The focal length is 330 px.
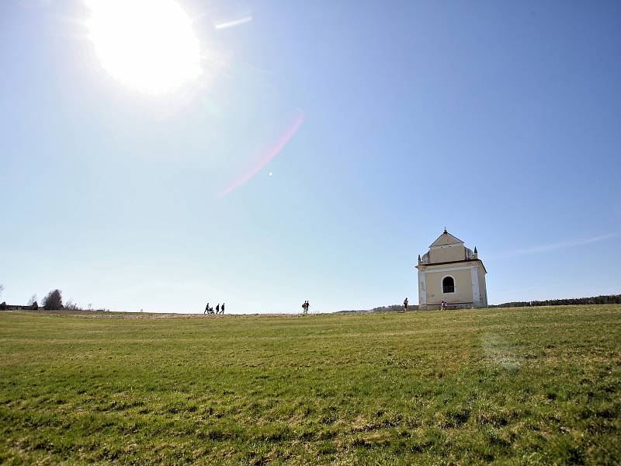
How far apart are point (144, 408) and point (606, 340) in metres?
18.6

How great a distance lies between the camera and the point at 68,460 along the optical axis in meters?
8.80

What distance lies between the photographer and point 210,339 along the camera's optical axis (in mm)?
26047

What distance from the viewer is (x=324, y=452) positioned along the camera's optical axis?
8.27m

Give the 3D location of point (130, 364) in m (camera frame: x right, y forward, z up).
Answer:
(-10.12, 18.44, -7.41)

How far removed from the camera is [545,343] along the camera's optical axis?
14.5 metres

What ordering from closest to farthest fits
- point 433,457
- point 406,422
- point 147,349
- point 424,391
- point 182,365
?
point 433,457
point 406,422
point 424,391
point 182,365
point 147,349

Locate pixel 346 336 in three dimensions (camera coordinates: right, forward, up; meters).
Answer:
(2.49, 22.62, -7.16)

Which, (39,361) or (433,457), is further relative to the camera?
(39,361)

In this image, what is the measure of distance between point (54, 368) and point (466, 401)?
67.3ft

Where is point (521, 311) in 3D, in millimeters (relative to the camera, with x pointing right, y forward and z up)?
(17674, 27469, -6542)

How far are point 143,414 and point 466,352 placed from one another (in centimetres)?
1325

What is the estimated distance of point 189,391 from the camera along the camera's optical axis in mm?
13312

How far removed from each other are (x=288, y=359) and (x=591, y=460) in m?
13.0

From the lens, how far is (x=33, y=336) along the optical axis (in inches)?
1219

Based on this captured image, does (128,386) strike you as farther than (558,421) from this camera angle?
Yes

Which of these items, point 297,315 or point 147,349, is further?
point 297,315

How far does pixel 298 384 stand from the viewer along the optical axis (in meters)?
13.0

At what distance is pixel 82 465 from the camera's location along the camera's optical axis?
8516mm

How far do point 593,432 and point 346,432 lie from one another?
5.60 metres

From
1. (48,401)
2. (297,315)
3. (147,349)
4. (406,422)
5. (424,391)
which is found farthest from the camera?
(297,315)

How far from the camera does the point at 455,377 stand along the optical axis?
11758mm

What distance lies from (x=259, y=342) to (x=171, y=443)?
45.4 feet
